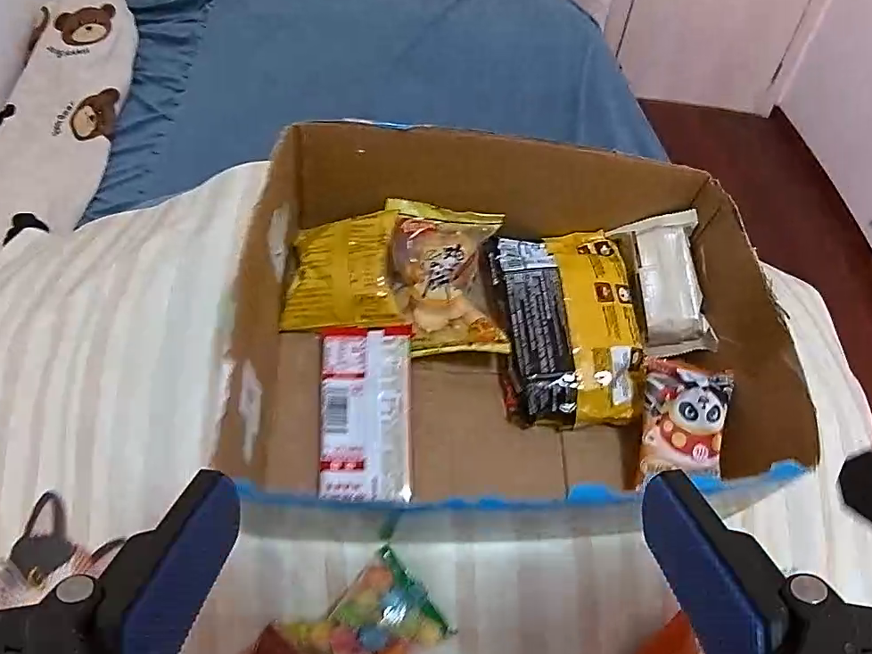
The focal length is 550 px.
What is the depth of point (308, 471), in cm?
30.6
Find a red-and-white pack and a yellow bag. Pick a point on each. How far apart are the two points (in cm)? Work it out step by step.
Red-and-white pack: at (362, 363), depth ~ 32.9 cm
Yellow bag: at (342, 259), depth ~ 34.6 cm
Difference across the image ~ 6.7 cm
Depth difference = 34.6 - 32.9 = 1.7 cm
Straight-line distance = sqrt(difference across the image**2 + depth difference**2) = sqrt(6.7**2 + 1.7**2) = 6.9 cm
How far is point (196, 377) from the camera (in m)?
0.338
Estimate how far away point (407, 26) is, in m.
1.196
